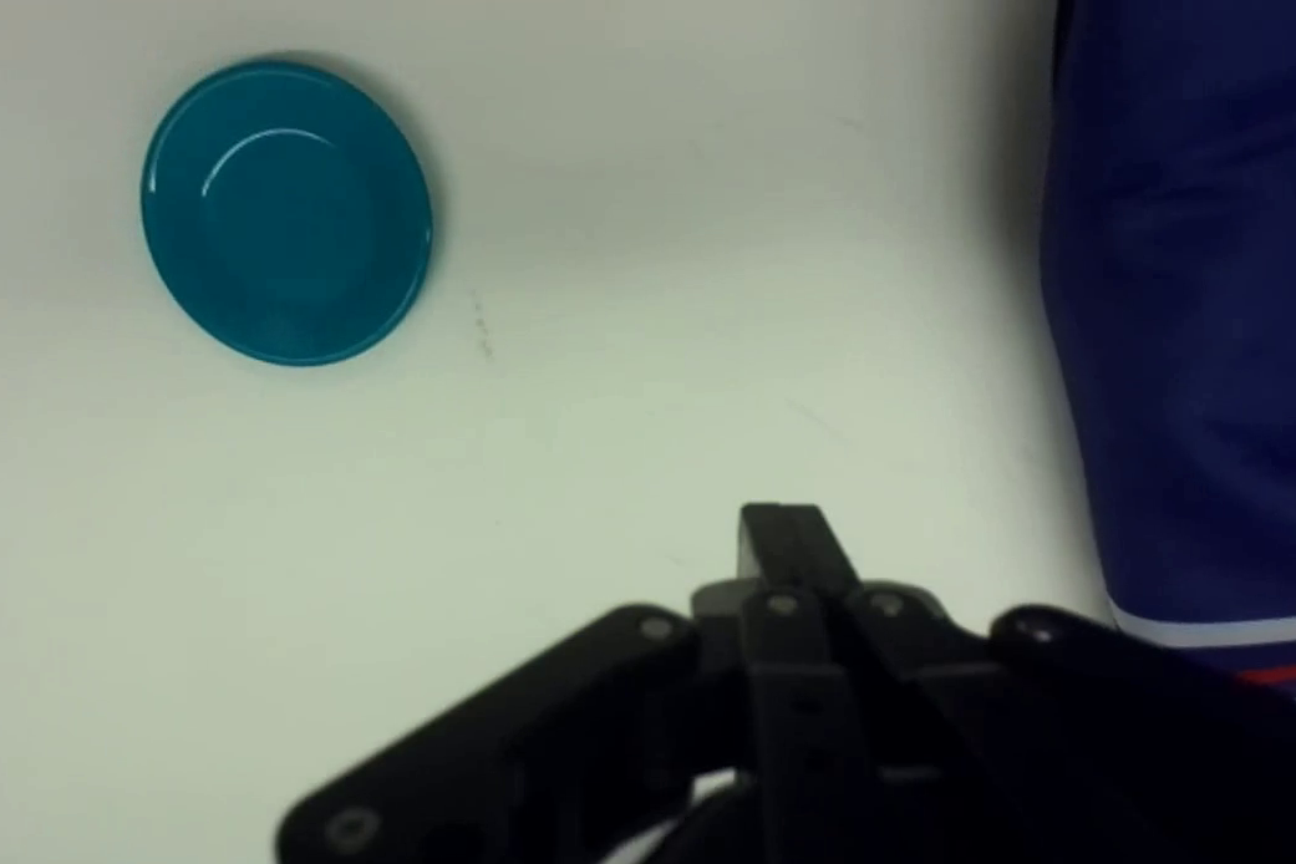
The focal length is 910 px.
Verify: width of the teal dish at (286, 213) > 0.04 meters?
Options: No | Yes
Yes
Find the depth of the teal dish at (286, 213).
Options: 0.586 meters | 0.310 meters
0.310 meters
